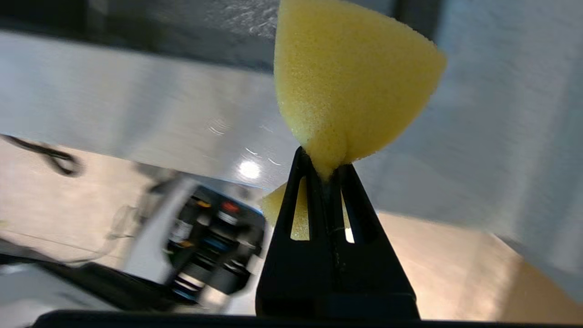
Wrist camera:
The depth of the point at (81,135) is 28.8 centimetres.
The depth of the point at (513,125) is 21.8 centimetres.
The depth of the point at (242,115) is 26.0 centimetres.
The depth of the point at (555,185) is 21.7 centimetres.
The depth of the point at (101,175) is 129.9 centimetres.
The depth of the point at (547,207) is 22.2 centimetres.
